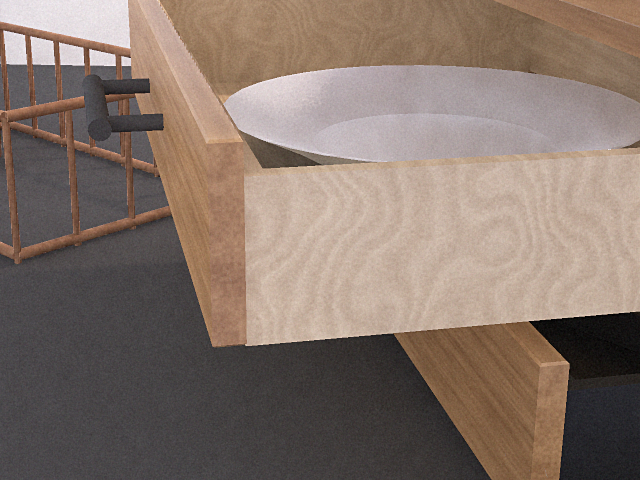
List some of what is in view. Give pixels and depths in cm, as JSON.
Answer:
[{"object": "plate", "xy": [431, 114], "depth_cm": 68.8}]

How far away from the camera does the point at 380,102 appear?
697mm

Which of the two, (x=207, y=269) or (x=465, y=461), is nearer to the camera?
(x=207, y=269)

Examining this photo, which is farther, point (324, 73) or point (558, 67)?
point (558, 67)

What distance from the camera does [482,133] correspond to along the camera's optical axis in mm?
646

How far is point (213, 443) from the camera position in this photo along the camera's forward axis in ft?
1.780

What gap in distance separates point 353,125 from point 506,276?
270mm

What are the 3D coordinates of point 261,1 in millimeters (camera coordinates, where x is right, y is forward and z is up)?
(-40, 775, 164)

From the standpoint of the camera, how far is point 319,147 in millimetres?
615

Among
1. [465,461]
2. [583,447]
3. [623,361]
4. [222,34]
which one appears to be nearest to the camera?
[583,447]

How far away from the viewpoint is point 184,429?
55.5 centimetres

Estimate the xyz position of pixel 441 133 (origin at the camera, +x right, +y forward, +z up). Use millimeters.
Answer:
(70, 645, 61)

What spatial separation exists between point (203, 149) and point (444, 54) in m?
0.472

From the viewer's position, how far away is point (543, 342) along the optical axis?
0.440 meters

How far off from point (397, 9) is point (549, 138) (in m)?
0.207

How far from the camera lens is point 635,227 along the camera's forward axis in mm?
413

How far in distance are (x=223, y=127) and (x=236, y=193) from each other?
0.080 feet

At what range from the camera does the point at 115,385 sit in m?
0.598
